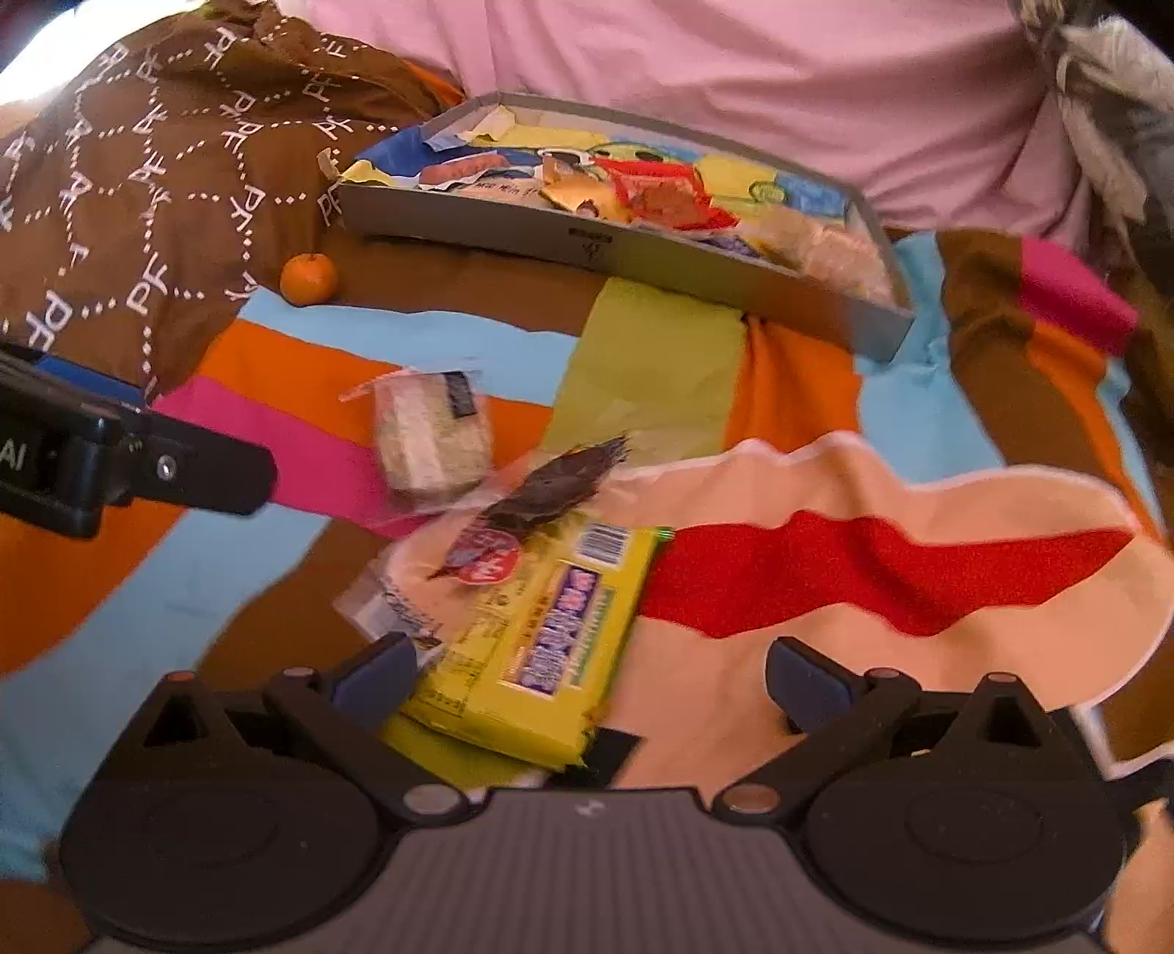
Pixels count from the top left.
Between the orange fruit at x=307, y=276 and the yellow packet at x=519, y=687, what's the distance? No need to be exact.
about 26 centimetres

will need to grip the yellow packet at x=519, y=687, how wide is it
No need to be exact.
about 5 centimetres

